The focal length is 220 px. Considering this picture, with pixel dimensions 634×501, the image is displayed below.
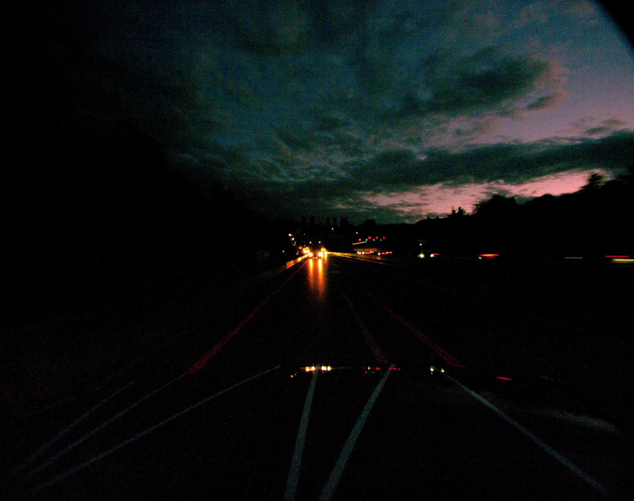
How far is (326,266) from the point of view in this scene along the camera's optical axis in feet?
71.5

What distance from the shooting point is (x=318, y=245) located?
4662 centimetres

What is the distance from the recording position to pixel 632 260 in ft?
66.4

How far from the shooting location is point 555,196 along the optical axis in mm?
47493

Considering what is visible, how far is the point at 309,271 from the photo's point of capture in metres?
17.4

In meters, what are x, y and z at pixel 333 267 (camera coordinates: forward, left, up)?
(20.75, -1.42, -1.31)

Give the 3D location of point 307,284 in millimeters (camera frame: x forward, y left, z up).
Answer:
(11208, 550, -1564)

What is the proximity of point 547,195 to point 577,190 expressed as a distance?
976cm

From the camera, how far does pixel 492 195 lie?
58974 mm

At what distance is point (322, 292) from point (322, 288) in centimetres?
96

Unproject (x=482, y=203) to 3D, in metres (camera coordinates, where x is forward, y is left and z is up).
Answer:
(67.89, -50.03, 15.08)

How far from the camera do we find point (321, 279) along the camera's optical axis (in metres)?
12.6

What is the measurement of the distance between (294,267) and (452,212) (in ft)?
223

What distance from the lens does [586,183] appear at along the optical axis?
37.7m

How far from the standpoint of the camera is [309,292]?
8845 mm
